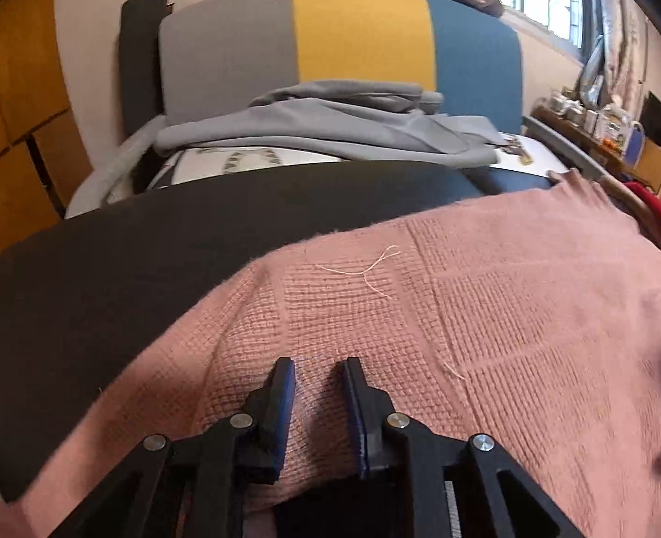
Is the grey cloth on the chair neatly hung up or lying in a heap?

It is lying loosely bunched up on the chair.

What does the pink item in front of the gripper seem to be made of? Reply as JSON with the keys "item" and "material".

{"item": "pink item", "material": "knitted fabric"}

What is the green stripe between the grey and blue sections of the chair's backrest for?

The stripe between the grey and blue sections is yellow, not green, and it just looks like part of the backrest's colour pattern.

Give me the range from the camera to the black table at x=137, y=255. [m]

0.195

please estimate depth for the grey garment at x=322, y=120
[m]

0.521

